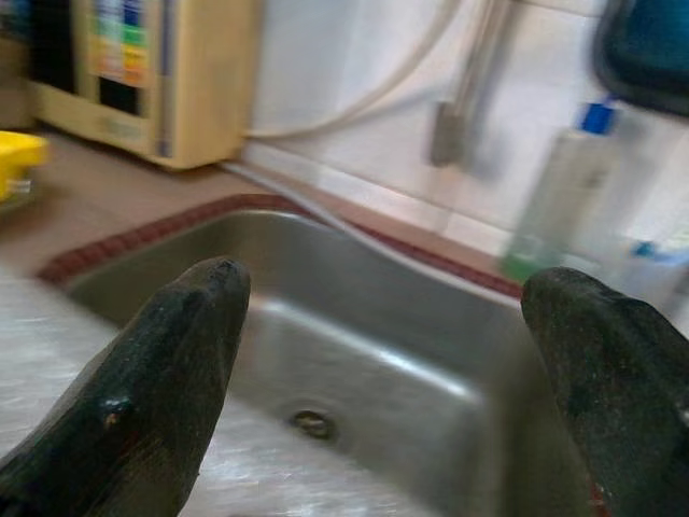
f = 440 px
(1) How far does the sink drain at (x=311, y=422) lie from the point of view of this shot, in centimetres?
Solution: roughly 45.1 centimetres
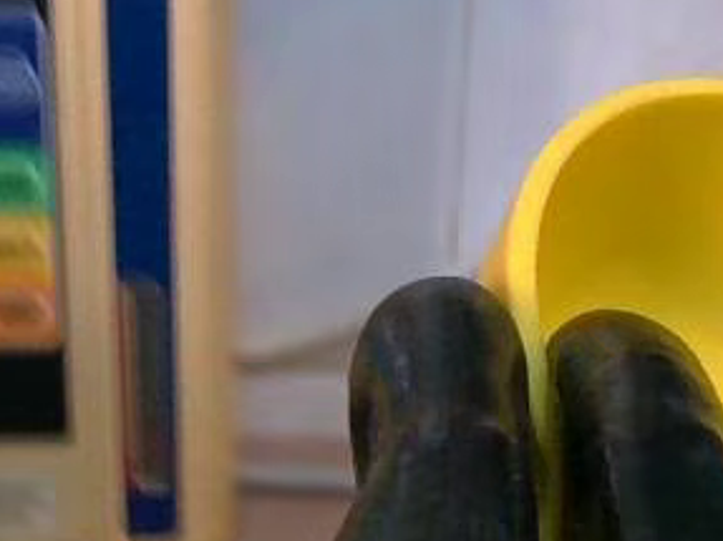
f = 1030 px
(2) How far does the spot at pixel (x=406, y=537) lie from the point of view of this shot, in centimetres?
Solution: roughly 6.4 centimetres
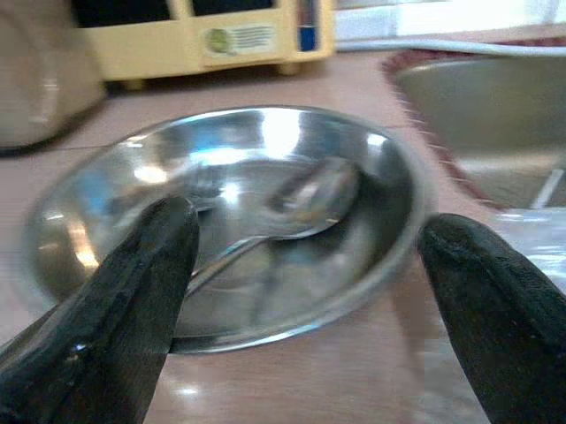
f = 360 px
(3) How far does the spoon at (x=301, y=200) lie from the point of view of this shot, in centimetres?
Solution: roughly 16.6 centimetres
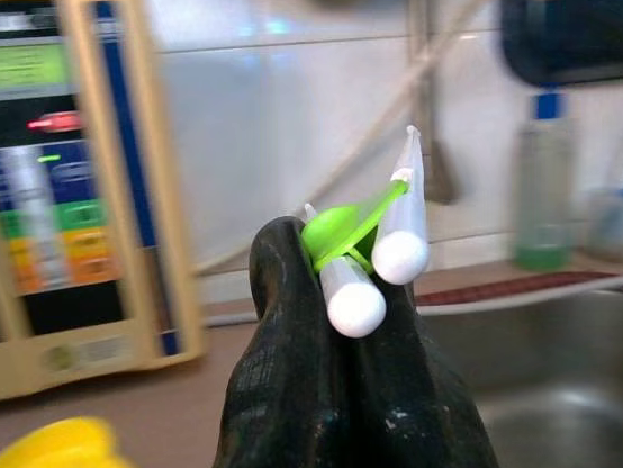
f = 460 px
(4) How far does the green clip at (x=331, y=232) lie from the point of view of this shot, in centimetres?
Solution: roughly 9.4 centimetres
